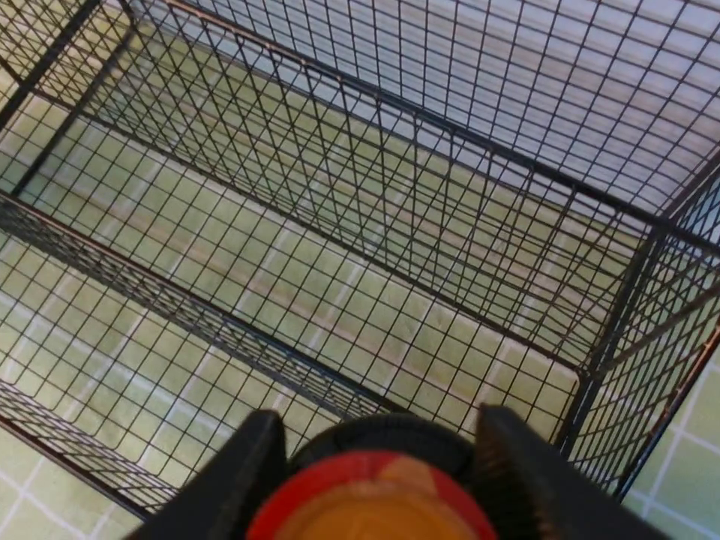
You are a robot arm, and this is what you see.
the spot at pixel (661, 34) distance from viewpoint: 26.0 centimeters
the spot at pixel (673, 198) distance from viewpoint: 33.2 centimeters
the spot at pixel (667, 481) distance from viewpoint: 34.8 centimeters
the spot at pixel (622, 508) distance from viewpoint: 8.1 centimeters
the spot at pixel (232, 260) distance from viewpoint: 39.7 centimeters
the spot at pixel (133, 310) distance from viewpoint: 39.0 centimeters
